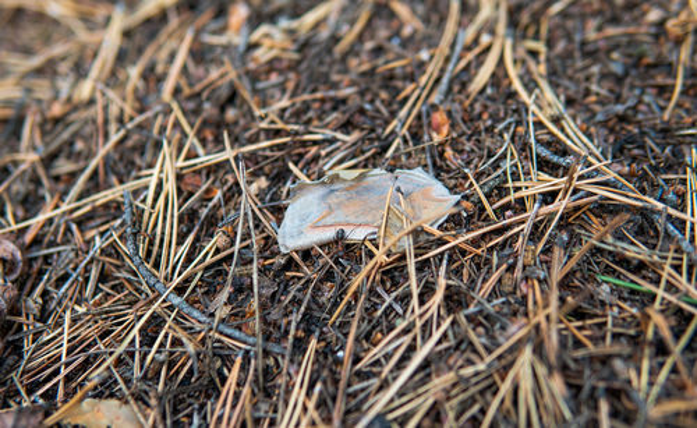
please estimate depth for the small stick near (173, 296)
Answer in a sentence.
Looking through the camera, the small stick near (173, 296) is about 6.2 inches away.
